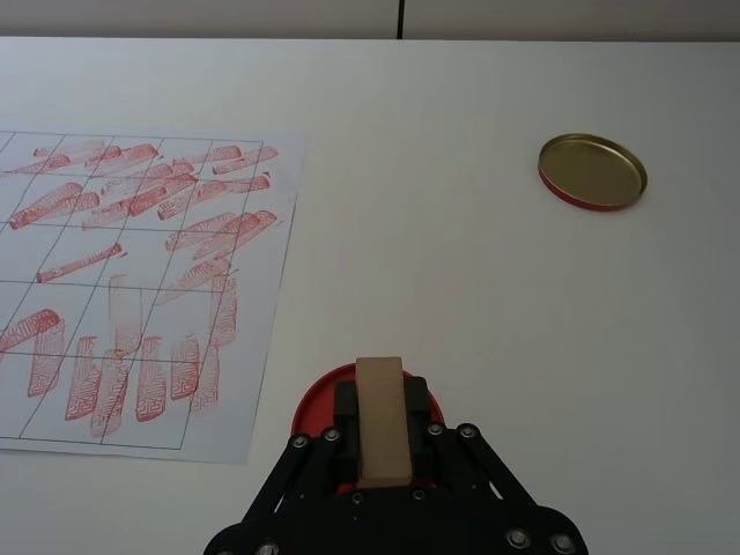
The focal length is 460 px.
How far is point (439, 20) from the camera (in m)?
0.38
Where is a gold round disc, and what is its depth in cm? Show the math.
Position in the image: (592, 172)
Opposite edges: (539, 155), (644, 190)
Size in the image = sqrt((644 - 539)^2 + (190 - 155)^2) = 111 px
Real size ≈ 7.2 cm
Depth = focal length * real size / size in the image = 460 * 7.2 / 111 = 29.8 cm
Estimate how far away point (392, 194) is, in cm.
28.8
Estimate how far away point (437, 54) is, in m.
0.37
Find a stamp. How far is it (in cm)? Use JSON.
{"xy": [382, 444], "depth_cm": 14.8}
